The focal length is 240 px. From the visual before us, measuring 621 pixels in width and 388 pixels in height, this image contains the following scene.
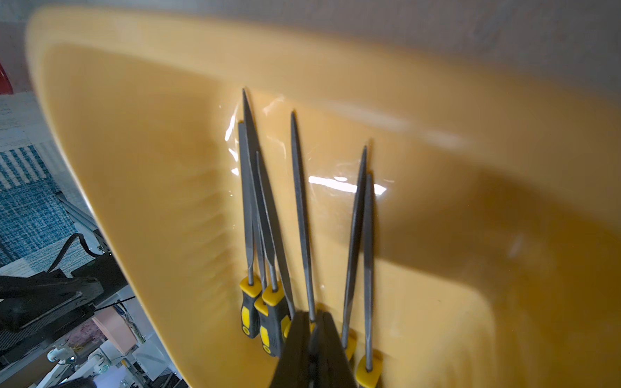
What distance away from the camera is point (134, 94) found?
0.074 metres

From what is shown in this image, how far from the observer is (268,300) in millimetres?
160

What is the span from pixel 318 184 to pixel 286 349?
0.062 m

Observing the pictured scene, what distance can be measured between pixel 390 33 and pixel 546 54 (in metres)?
0.039

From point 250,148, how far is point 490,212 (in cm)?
10.1

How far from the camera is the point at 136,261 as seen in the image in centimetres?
11.9

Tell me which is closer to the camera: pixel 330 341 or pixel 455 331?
pixel 330 341

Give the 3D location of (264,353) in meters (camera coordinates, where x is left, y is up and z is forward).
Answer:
(0.040, -0.128, 0.203)

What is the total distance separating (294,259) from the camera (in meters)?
0.143

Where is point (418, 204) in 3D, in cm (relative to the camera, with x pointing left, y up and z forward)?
(-4.0, -0.3, 8.7)

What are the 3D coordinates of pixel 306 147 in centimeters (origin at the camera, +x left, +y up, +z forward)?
(0.2, 1.9, 10.3)

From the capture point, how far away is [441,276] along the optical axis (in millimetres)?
95

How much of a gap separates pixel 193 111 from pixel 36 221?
730 mm

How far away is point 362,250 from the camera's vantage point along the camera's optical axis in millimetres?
110

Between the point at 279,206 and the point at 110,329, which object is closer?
the point at 279,206

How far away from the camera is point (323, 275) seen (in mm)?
135

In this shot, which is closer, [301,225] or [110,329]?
[301,225]

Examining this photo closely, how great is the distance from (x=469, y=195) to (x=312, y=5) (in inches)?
3.15

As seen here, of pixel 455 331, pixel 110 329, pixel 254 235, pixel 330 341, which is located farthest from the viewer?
pixel 110 329

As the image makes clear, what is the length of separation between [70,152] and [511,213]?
0.134 metres

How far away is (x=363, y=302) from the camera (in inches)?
4.92

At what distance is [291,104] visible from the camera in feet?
0.318

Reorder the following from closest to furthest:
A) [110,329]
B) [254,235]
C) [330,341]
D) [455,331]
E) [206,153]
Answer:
[330,341] < [455,331] < [206,153] < [254,235] < [110,329]
